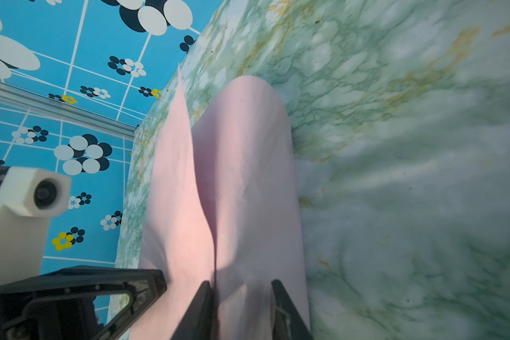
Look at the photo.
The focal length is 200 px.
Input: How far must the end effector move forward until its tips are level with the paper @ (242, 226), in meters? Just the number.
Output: 0.018
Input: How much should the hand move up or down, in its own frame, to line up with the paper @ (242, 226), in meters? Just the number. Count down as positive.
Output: -0.021
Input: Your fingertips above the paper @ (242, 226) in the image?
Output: no
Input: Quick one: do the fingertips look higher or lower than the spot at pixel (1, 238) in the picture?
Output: lower
